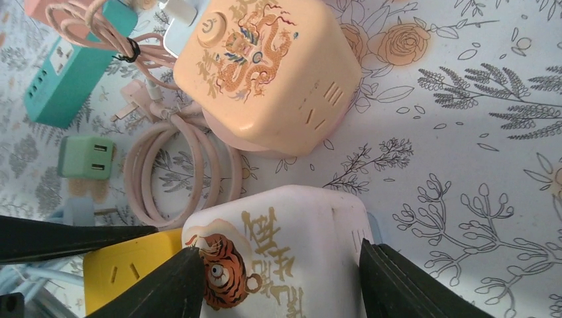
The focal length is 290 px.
- Hey, how wide's the mint-green USB charger plug seen at x=87, y=150? A rough figure will do.
- 5cm
- How distant is the teal power strip seen at x=69, y=75 from the mint-green USB charger plug seen at x=87, y=150? A rough figure will do.
- 9cm
- How far away does the mint-green USB charger plug seen at x=87, y=150 sit from the point where this was shot? A rough figure will do.
- 26cm
